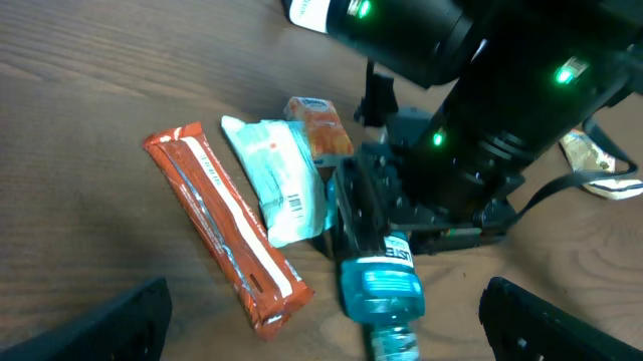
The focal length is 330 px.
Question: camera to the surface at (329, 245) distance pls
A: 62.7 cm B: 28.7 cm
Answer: B: 28.7 cm

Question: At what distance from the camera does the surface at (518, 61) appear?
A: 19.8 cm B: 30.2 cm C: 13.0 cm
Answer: C: 13.0 cm

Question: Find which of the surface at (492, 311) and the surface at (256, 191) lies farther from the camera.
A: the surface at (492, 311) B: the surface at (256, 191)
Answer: B: the surface at (256, 191)

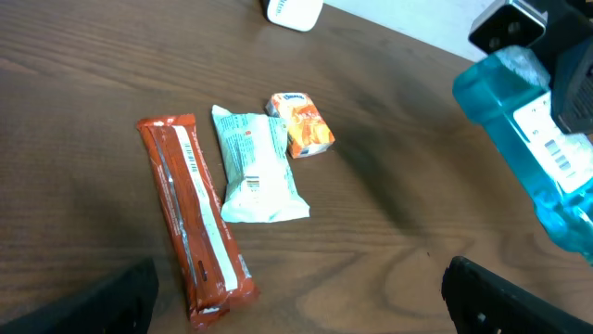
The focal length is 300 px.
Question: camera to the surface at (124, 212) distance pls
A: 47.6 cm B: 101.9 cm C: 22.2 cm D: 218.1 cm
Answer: C: 22.2 cm

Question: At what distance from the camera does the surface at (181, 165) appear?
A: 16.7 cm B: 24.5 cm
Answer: B: 24.5 cm

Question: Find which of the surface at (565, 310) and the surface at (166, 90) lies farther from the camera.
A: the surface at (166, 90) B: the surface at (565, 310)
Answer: B: the surface at (565, 310)

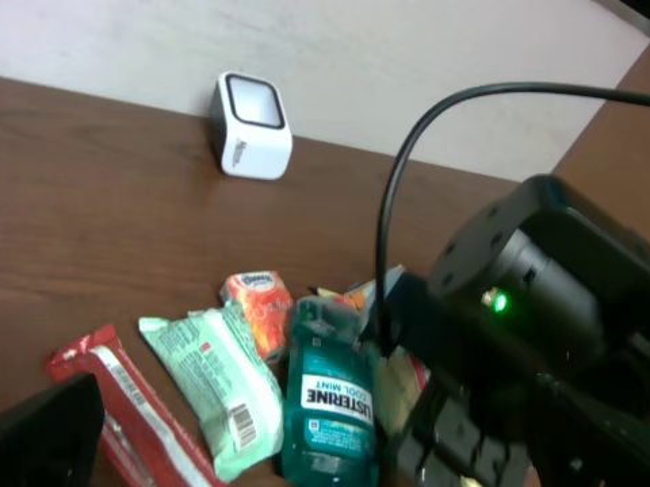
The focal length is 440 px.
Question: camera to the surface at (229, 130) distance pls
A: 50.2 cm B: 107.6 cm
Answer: A: 50.2 cm

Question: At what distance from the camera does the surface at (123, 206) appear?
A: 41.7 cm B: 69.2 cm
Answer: A: 41.7 cm

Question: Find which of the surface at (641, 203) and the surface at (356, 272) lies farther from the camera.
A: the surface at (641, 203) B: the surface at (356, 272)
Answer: A: the surface at (641, 203)

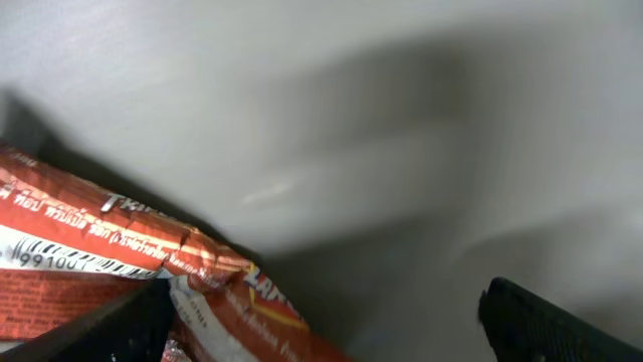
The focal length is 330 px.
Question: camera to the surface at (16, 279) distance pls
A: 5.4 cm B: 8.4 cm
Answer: B: 8.4 cm

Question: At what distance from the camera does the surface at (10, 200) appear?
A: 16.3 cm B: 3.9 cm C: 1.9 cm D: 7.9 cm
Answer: D: 7.9 cm

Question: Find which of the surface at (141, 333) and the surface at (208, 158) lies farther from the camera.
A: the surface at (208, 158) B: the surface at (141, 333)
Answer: A: the surface at (208, 158)

